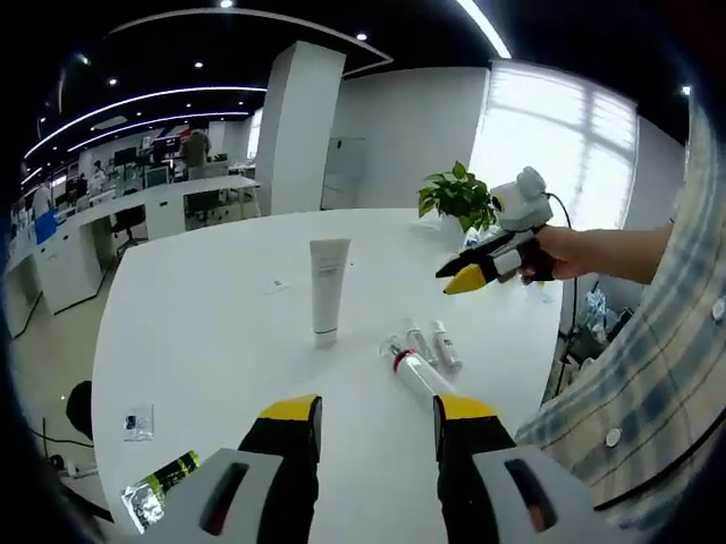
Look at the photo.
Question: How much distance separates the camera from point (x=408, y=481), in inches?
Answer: 8.5 in from the camera.

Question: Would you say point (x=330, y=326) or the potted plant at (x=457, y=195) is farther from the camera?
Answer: the potted plant at (x=457, y=195)

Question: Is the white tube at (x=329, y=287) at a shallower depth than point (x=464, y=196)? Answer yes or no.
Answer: Yes

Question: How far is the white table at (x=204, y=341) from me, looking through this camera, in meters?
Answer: 0.336 m.

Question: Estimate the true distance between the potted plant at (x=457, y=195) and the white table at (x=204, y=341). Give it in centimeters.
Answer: About 101.3 cm, straight-line.

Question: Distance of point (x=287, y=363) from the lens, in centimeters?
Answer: 34.7 cm, roughly.

